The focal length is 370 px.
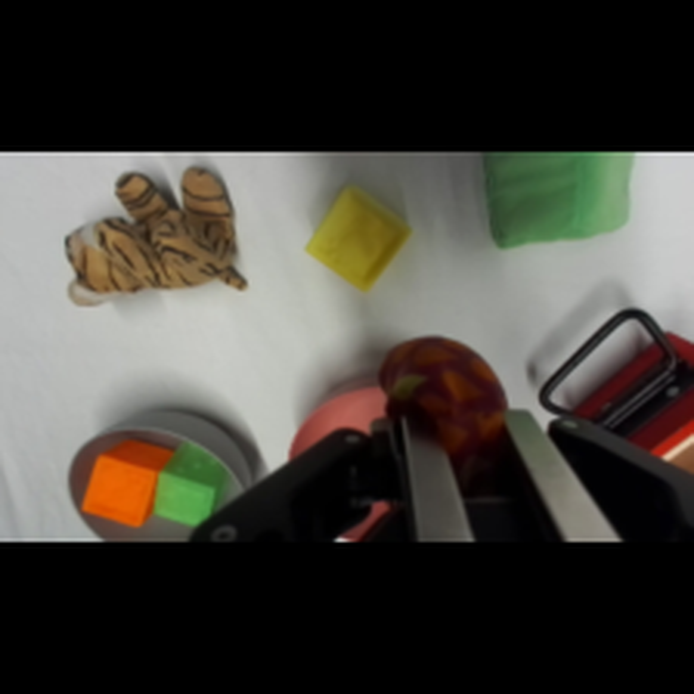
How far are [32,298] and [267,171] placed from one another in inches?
10.23

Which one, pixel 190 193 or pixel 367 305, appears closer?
pixel 190 193

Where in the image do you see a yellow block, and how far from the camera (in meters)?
(360, 237), 0.265 meters

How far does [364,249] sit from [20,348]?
0.365 meters

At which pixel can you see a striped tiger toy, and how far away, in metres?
(156, 240), 0.240 metres

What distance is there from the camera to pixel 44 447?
424 millimetres

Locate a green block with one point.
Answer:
[559, 193]

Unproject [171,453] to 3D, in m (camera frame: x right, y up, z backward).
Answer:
(-0.184, -0.107, -0.390)

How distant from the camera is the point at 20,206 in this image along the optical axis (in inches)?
12.66

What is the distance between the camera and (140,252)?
25.7 centimetres

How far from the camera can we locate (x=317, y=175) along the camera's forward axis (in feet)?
0.969

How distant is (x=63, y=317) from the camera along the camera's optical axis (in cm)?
36.0

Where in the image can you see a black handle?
[587,360]

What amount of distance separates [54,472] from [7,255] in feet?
0.822

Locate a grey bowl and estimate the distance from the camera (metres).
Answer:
(156, 478), 0.351 metres

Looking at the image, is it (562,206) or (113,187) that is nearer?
(562,206)

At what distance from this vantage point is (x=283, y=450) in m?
0.401

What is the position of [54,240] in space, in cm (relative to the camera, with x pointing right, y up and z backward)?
(-26.0, 9.9, -33.1)

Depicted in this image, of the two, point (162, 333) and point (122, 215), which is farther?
point (162, 333)

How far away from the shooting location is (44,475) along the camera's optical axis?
0.440 meters

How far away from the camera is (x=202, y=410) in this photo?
0.389 m

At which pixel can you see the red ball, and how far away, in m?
[444, 391], 0.112 m

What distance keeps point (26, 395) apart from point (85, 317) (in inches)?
4.96
